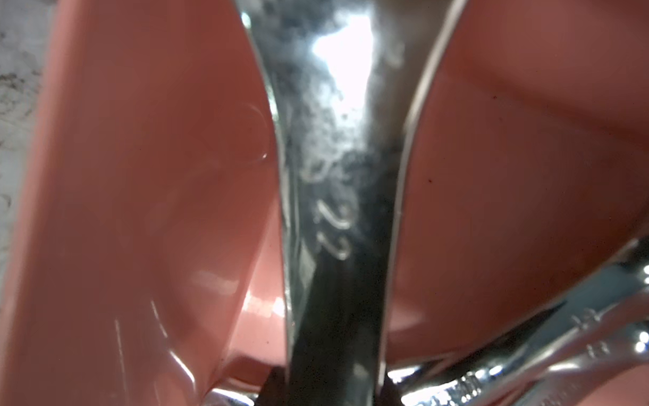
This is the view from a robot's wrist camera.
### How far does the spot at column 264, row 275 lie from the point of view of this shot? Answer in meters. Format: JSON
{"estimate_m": 0.132}

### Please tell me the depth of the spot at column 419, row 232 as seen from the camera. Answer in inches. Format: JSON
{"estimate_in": 4.7}

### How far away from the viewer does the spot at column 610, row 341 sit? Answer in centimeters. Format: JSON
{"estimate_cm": 9.8}

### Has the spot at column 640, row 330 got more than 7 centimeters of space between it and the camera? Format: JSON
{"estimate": true}

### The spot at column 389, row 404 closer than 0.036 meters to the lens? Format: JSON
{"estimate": false}

